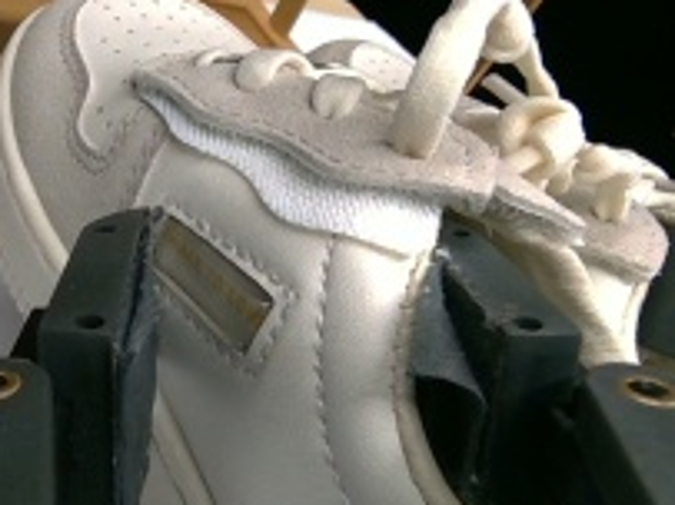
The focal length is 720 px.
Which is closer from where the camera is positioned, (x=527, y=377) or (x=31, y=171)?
(x=527, y=377)

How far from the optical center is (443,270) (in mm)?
96

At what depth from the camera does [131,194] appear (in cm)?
11.2

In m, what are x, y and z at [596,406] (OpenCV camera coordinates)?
(0.024, 0.015, 0.073)

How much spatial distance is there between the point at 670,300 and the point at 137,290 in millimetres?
113

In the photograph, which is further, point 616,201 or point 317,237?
point 616,201

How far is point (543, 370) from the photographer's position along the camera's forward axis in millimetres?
81

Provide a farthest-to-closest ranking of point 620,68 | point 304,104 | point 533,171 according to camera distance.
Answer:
point 620,68 → point 533,171 → point 304,104

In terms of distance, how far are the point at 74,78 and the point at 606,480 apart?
109 mm

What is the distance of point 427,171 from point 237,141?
27 mm

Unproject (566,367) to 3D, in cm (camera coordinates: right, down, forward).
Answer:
(2.4, 1.2, 8.2)

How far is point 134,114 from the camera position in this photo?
4.76 inches

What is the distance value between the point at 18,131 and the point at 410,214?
0.261 feet

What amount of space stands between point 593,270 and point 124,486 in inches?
3.80

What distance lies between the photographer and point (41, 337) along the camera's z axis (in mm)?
69

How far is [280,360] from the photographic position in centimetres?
9.1

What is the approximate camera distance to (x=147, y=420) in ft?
0.28

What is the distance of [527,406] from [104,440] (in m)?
0.04

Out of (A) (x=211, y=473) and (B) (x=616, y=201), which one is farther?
(B) (x=616, y=201)

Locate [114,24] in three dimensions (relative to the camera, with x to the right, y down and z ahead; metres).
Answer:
(-0.047, -0.049, 0.147)

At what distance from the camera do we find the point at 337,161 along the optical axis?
9.8 cm

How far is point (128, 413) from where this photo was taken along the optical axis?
0.07m

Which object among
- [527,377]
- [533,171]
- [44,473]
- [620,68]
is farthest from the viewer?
[620,68]
